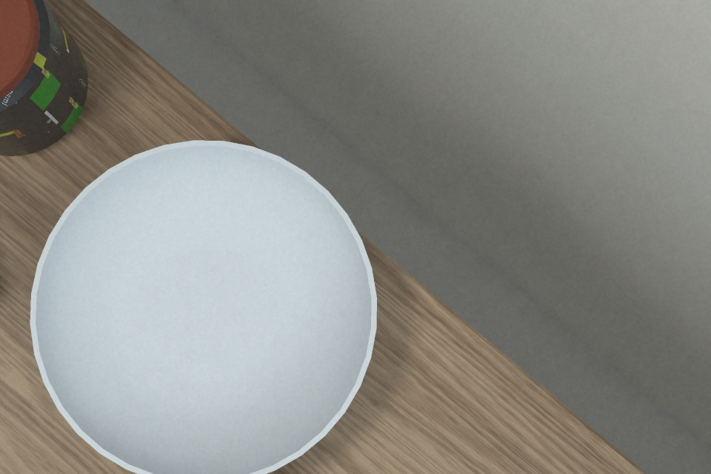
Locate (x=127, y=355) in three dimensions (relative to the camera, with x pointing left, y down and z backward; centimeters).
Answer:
(13.0, 6.8, -72.0)

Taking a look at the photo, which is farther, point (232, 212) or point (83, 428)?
point (232, 212)

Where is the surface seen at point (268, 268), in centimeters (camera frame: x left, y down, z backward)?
(5.0, 1.8, -72.9)

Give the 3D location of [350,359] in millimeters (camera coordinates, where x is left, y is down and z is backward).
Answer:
(3, 68, -698)

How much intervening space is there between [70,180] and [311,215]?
144 mm

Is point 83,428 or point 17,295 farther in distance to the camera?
point 17,295

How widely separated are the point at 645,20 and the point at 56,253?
33.5cm

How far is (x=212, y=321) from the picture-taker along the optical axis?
28.56 inches

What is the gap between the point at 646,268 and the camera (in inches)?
40.58

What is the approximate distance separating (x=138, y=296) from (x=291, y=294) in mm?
88

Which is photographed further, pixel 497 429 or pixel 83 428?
pixel 497 429

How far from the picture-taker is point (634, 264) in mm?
1050

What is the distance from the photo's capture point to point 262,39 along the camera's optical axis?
1.386 m

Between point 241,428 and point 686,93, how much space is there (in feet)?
0.996

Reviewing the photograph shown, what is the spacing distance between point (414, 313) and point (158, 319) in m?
0.147

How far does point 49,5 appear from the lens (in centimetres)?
74.7

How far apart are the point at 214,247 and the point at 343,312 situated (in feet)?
0.280

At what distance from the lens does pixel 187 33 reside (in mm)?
1594

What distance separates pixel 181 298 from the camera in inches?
28.60

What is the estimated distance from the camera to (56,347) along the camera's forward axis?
69.4cm

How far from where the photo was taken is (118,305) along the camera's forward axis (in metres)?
0.723
